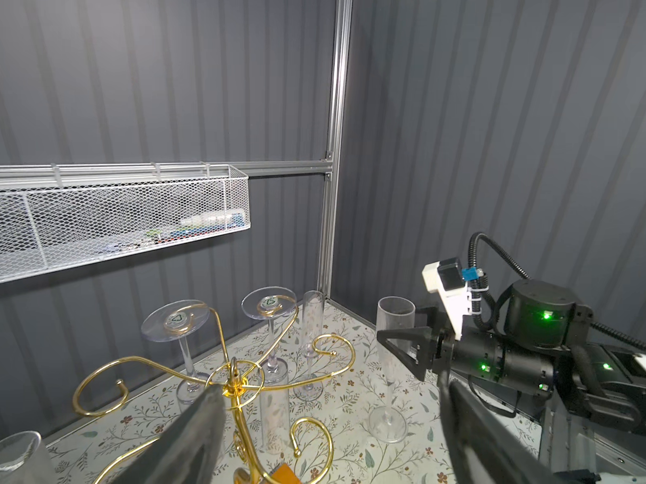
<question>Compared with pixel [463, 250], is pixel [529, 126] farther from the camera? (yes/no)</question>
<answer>no</answer>
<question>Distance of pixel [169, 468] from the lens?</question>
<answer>65 millimetres</answer>
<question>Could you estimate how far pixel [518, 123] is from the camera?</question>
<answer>561 millimetres</answer>
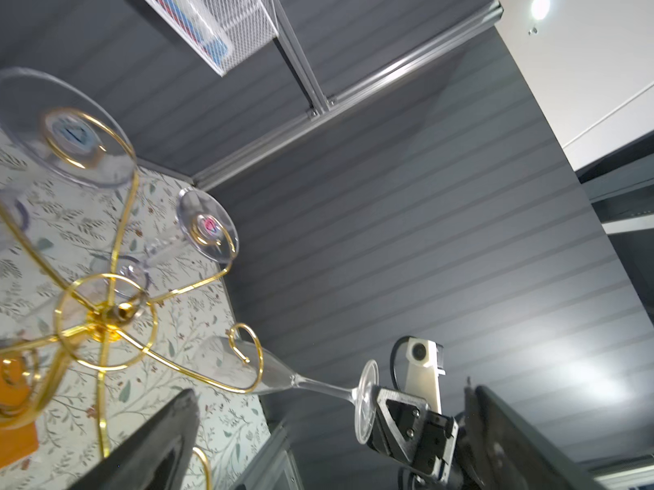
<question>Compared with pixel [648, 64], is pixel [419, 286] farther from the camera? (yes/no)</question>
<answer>no</answer>
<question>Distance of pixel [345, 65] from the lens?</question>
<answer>687 millimetres</answer>
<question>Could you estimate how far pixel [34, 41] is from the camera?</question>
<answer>413 millimetres</answer>
